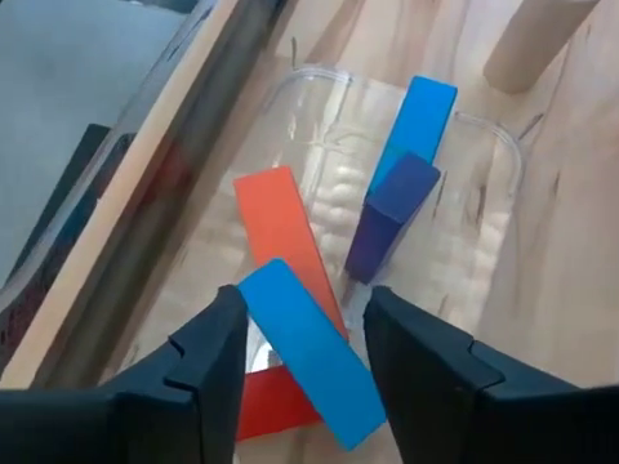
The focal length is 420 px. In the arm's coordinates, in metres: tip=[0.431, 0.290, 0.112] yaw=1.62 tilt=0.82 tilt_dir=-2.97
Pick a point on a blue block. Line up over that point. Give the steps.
Blue block: at (323, 362)
Going straight down, the gripper lands at: (311, 353)
Offset right in the image: about 0.004 m
Offset up in the image: about -0.004 m
Image right, in the arm's axes = (cos(yaw), sin(yaw)) = (cos(1.62), sin(1.62)) = (-0.049, 0.999)
Image up, in the arm's axes = (-sin(yaw), cos(yaw)) = (-0.999, -0.049)
Move = offset right * image right + offset up * image up = 0.004 * (-0.049, 0.999) + (-0.004) * (-0.999, -0.049) = (0.004, 0.004) m
New position = tip + move = (0.431, 0.290) + (0.004, 0.004) = (0.435, 0.294) m
Distance to move = sqrt(0.004^2 + 0.004^2) = 0.006 m
Lined up before the move (within 0.02 m)? 0.006 < 0.02, so yes
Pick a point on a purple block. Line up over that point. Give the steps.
Purple block: at (395, 200)
Going straight down, the gripper lands at: (311, 353)
Offset right in the image: about 0.030 m
Offset up in the image: about 0.039 m
Image right, in the arm's axes = (cos(yaw), sin(yaw)) = (cos(1.62), sin(1.62)) = (-0.049, 0.999)
Image up, in the arm's axes = (-sin(yaw), cos(yaw)) = (-0.999, -0.049)
Move = offset right * image right + offset up * image up = 0.030 * (-0.049, 0.999) + 0.039 * (-0.999, -0.049) = (-0.040, 0.028) m
New position = tip + move = (0.431, 0.290) + (-0.040, 0.028) = (0.391, 0.318) m
Distance to move = sqrt((-0.040)^2 + 0.028^2) = 0.049 m
Lined up before the move (within 0.02 m)? 0.049 >= 0.02, so no
